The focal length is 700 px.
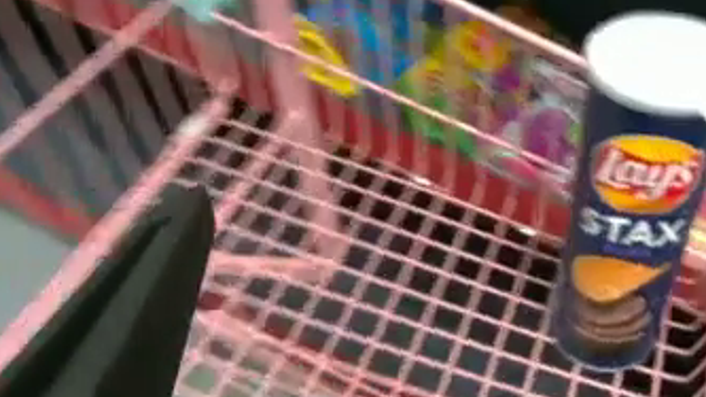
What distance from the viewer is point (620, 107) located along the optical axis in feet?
0.961

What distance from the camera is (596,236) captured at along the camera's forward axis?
1.136ft

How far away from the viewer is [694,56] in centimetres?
29.4

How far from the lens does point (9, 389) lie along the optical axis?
8.6 centimetres

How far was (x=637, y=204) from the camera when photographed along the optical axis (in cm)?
31.9

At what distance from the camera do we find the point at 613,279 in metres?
0.359

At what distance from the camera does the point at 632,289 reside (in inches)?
14.16

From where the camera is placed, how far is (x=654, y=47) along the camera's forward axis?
0.996ft
